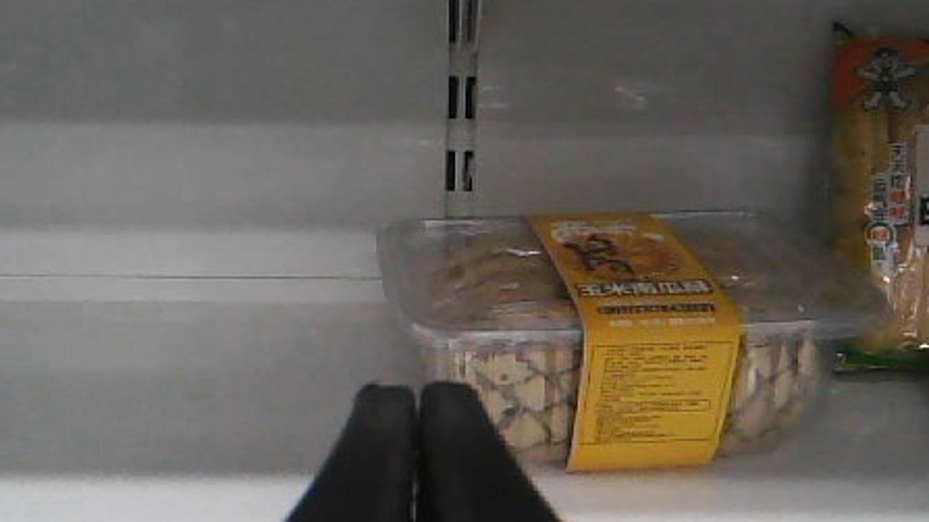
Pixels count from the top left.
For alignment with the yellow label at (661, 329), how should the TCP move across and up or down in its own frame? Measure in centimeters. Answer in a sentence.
Go 11.5 cm right and 15.0 cm down.

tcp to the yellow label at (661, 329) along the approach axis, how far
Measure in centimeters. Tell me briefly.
31.2 cm in the pointing direction.

